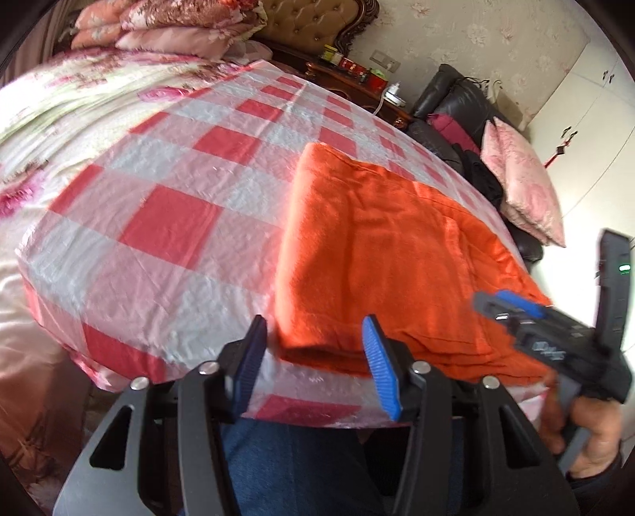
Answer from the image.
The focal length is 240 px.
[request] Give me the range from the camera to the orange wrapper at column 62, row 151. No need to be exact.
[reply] can't see any orange wrapper
[request] How far does the camera sit from the pants at column 397, row 254? No need to be exact.
[reply] ~20 centimeters
